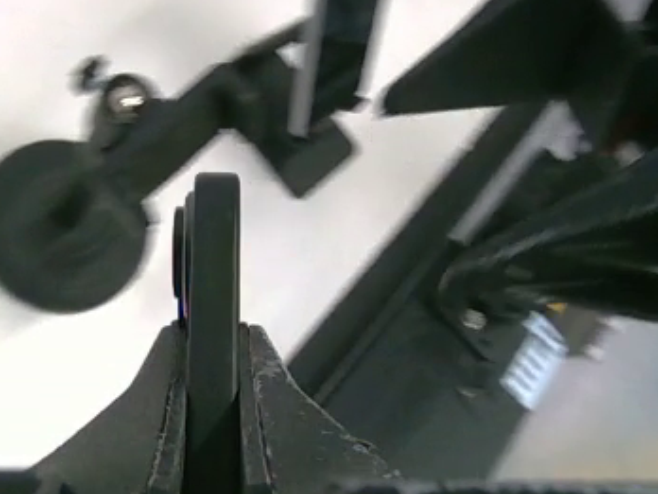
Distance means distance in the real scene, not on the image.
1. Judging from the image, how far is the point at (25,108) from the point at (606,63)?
About 13.5 in
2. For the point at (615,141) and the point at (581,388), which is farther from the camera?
The point at (581,388)
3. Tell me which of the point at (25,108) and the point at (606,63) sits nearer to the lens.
The point at (606,63)
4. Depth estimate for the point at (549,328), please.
About 24.3 in
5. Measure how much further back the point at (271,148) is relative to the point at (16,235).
About 4.3 in
